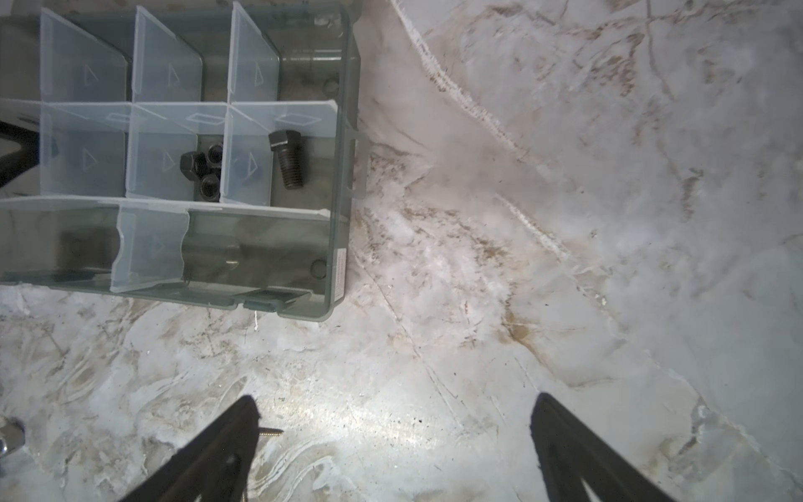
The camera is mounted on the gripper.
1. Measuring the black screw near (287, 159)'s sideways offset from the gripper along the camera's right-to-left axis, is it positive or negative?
Positive
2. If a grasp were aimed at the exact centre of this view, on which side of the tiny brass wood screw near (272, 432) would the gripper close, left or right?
Right
